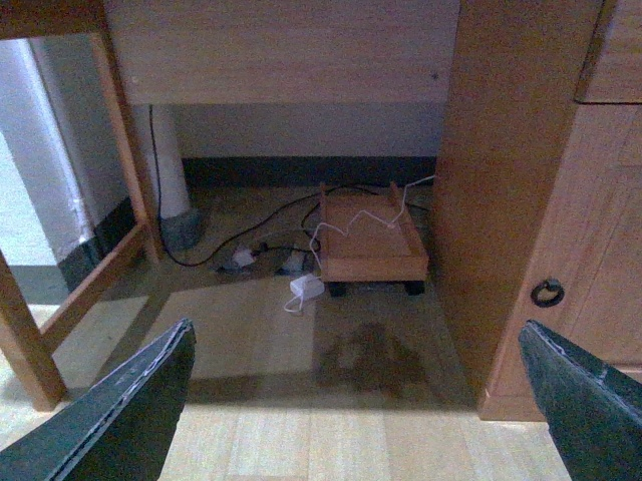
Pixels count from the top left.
**Question:** what is distance between the small white adapter at (306, 287) and the cabinet door at (592, 252)
(in cm)
**Answer:** 60.6 centimetres

**Question:** what is distance between the low wooden platform at (371, 246) and point (29, 80)
(in cm)
**Answer:** 84.2 centimetres

**Question:** what is distance between point (144, 101) and point (578, 304)
(in cm)
**Answer:** 87.6 centimetres

**Question:** what is distance between point (578, 256) and point (11, 394)
(in cm)
**Answer:** 94.2 centimetres

**Question:** what is distance between point (493, 417) and point (122, 423)
(in cm)
**Answer:** 73.8 centimetres

**Question:** Please tell me the depth of the low wooden platform at (371, 246) as seen from the camera. (in cm)
**Answer:** 105.0 centimetres

